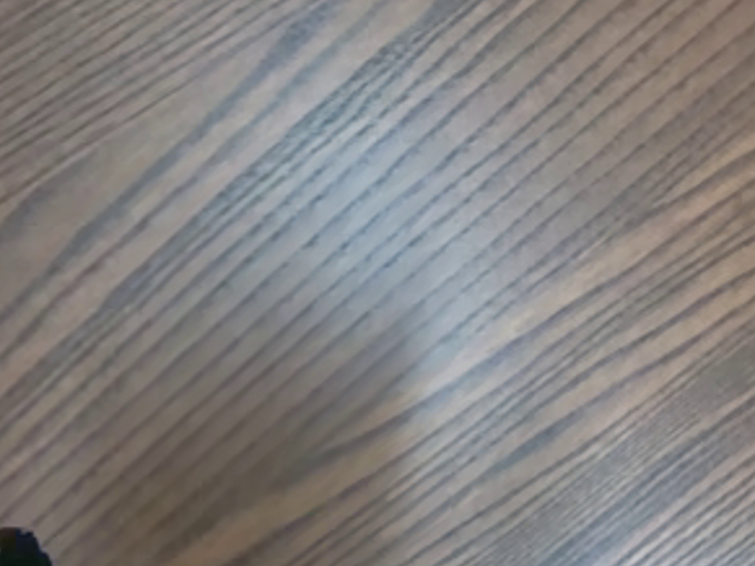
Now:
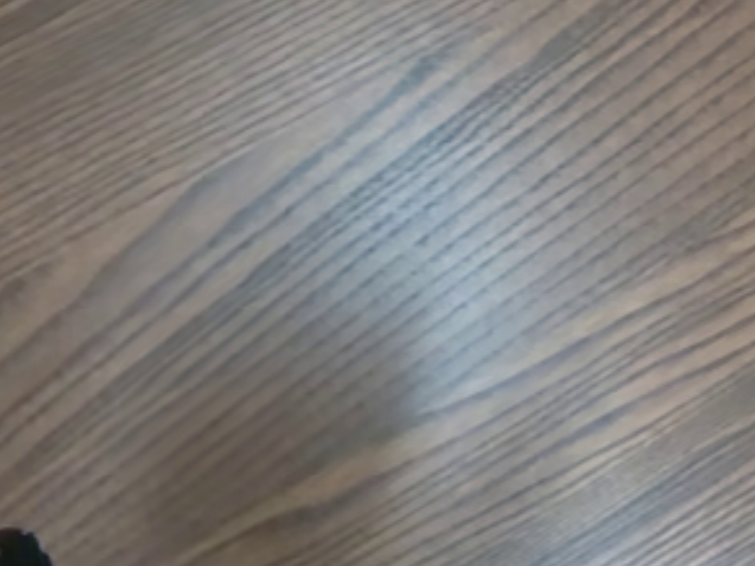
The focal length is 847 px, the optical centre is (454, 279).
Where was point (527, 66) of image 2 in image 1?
[420, 23]
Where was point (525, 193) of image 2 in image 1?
[429, 174]
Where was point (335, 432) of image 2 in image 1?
[226, 482]
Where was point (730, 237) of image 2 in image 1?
[675, 205]
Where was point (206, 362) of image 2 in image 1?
[59, 413]
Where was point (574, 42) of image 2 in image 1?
out of view
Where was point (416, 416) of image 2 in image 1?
[322, 453]
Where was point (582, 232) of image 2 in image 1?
[501, 215]
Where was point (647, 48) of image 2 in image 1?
out of view
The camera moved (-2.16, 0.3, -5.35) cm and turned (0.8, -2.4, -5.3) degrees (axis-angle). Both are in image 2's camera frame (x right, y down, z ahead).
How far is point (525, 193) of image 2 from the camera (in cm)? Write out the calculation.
Match in image 1: (429, 174)
Lens distortion: small
Without the rotation = (429, 174) rotated by (-0.8, 2.4, 5.3) degrees = (474, 186)
Shift in x = 474 - 525 = -51 px
Pixels from centre = 474 - 454 = 20 px
Depth = (focal length * move right - pixels from centre * move ahead) / shift = (847 * (-2.16) - 20 * (-5.35)) / (-51) = (-1829.52 - (-107)) / (-51) = -1722.52 / (-51) = 33.8 cm
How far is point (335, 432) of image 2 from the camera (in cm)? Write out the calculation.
Match in image 1: (226, 482)
Lens distortion: small
Without the rotation = (226, 482) rotated by (-0.8, 2.4, 5.3) degrees = (245, 472)
Shift in x = 245 - 335 = -90 px
Pixels from centre = 245 - 454 = -209 px
Depth = (focal length * move right - pixels from centre * move ahead) / shift = (847 * (-2.16) - (-209) * (-5.35)) / (-90) = (-1829.52 - 1118.15) / (-90) = -2947.67 / (-90) = 32.8 cm
